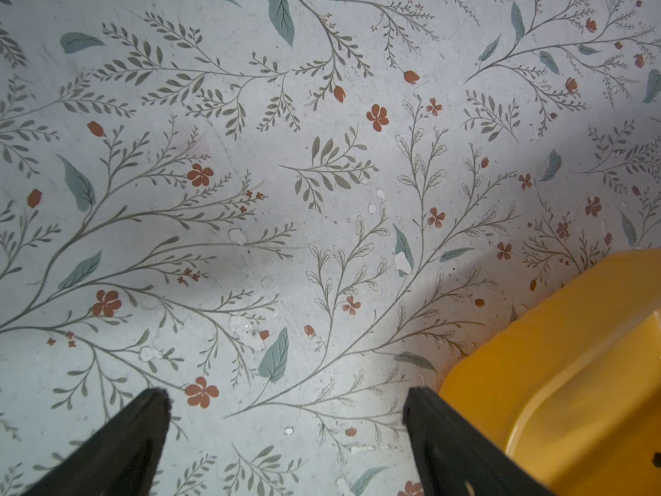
**Hey, which is nearer the camera, pixel <66, 332> or pixel <392, 153>?**
pixel <66, 332>

**So how far away from us is pixel <500, 232> in this picture? In centimeters, please.**
23.6

**Farther one, pixel <236, 48> or pixel <585, 210>?**
pixel <585, 210>

**From the camera's point of view, which is nearer: pixel <146, 51> or pixel <364, 449>?**
pixel <146, 51>

**Measure pixel <585, 210> to pixel <392, 153>, straight line. In centimeters, please.**
18.2

**Give me the direct distance from pixel <364, 449> to pixel <146, 51>. In centimeters, please.**
28.6

